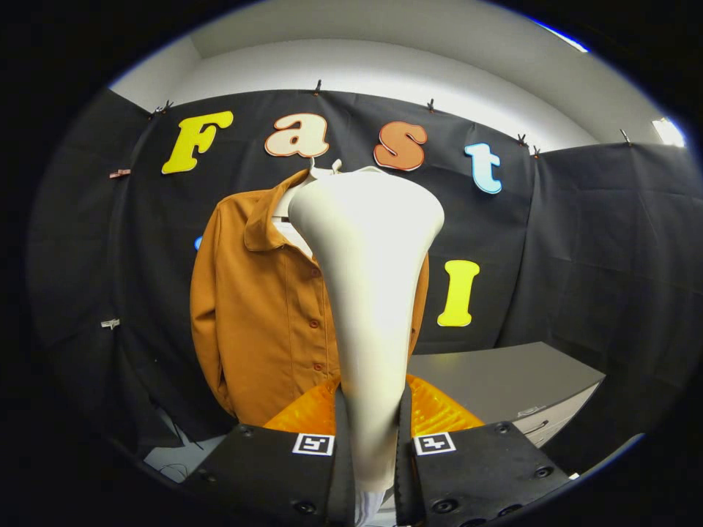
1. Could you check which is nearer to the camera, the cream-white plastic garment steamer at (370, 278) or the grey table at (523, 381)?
the cream-white plastic garment steamer
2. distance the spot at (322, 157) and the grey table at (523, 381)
about 97.1 centimetres
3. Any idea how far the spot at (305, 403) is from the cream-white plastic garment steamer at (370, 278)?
about 7.8 centimetres
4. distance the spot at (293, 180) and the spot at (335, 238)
about 34.0 centimetres
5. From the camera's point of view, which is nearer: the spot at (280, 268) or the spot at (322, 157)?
the spot at (280, 268)
